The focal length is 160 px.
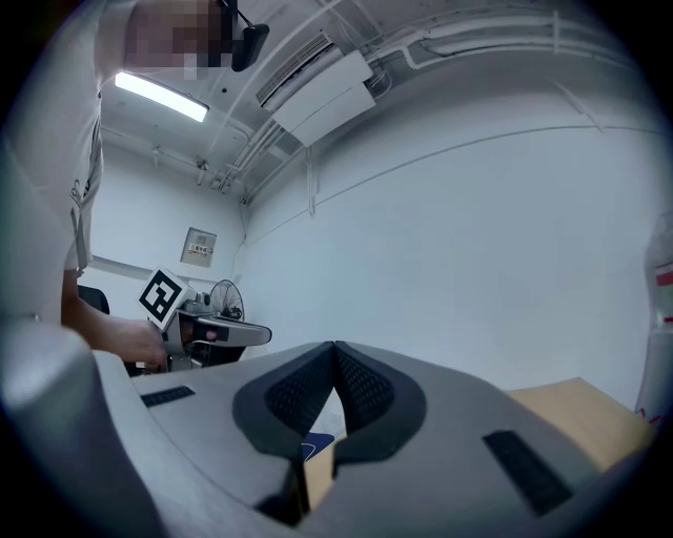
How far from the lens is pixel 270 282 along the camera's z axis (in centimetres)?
164.0

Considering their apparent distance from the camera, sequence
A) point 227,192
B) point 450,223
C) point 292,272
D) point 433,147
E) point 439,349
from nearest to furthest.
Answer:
point 439,349
point 450,223
point 433,147
point 292,272
point 227,192

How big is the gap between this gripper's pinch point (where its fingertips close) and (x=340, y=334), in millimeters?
979

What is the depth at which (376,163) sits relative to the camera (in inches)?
44.08

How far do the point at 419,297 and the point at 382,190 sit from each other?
75.3 cm

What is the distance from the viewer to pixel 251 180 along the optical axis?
225.4 cm

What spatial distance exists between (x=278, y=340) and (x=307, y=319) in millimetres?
470

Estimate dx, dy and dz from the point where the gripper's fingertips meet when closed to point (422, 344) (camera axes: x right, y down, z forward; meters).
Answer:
(0.428, 0.342, 0.588)

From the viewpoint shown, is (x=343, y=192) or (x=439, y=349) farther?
(x=343, y=192)

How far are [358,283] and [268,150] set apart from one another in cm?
206.6

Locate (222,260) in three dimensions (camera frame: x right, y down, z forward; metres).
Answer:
(-1.815, -0.079, 2.187)

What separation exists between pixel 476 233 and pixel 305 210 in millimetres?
1407

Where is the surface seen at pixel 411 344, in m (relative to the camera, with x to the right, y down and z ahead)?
(0.378, 0.406, 0.725)

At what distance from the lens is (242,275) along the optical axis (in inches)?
86.35

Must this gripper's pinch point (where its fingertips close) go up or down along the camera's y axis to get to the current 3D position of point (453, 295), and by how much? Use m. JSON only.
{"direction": "down", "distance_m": 0.094}

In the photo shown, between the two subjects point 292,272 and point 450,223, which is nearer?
point 450,223

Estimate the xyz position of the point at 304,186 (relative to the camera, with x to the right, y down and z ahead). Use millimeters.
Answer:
(-377, -887, 1670)

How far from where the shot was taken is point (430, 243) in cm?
77.9

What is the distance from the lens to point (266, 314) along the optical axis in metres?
1.578

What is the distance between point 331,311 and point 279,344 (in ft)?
2.354

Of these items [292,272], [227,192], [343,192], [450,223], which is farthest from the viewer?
[227,192]

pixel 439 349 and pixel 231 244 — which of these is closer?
pixel 439 349

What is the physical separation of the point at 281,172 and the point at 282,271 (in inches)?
59.03

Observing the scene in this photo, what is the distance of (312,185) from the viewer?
5.070ft

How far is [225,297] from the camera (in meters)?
1.597

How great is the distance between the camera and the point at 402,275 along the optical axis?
84.2 centimetres

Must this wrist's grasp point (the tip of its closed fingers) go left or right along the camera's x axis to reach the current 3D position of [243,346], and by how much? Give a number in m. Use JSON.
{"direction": "left", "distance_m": 0.123}
